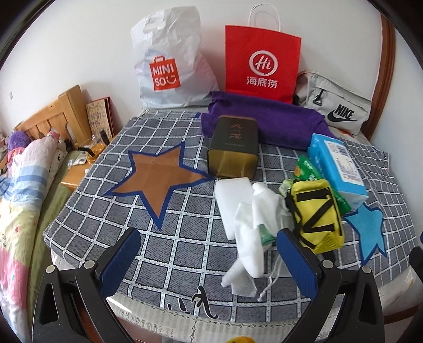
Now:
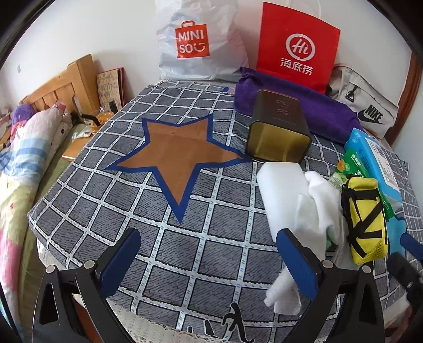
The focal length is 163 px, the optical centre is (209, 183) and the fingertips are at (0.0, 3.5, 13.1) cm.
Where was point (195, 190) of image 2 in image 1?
[169, 206]
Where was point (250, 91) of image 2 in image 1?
[214, 118]
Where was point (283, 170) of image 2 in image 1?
[233, 185]
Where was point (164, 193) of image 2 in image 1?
[148, 210]
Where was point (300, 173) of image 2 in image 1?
[248, 185]
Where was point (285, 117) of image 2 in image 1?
[236, 140]
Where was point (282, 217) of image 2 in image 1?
[229, 221]
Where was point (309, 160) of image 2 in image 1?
[266, 171]
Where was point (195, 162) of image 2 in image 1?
[170, 185]
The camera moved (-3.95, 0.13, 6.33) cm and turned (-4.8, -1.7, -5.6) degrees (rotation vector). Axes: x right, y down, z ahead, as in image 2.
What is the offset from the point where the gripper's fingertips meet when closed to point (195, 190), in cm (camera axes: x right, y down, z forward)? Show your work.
Match in image 1: (169, 206)
Lens distortion: small
Without the rotation = (169, 206) rotated by (4.8, 1.7, 5.6) degrees = (173, 188)
Disparity in x = 173 - 195 = -22 px
Pixels from centre = 173 - 209 = -36 px
Depth = (focal length · move right - pixels from centre · move ahead) / disparity = (163 · (-3.95) - (-36) · 6.33) / (-22) = (-643.85 - (-227.88)) / (-22) = -415.97 / (-22) = 18.9 cm
Right of the camera = (x - centre x) · depth / focal length = (195 - 209) · 18.9 / 163 = -1.6 cm
Down from the camera = (y - centre y) · depth / focal length = (190 - 183) · 18.9 / 163 = 0.8 cm
From the fingertips = (right, down, depth) - fingertips = (-1.6, 0.8, 18.9) - (0.0, 3.5, 13.1) = (-1.6, -2.7, 5.8) cm
Between the fingers? no
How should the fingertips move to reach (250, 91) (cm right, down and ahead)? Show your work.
Match in image 1: (214, 118)
Lens distortion: too large to triangulate
Estimated depth ≈ 25.2 cm
Right of the camera ≈ 7.5 cm
Down from the camera ≈ -16.4 cm
From the fingertips = (right, down, depth) - fingertips = (7.5, -16.4, 25.2) - (0.0, 3.5, 13.1) = (7.5, -19.9, 12.1) cm
Between the fingers? no
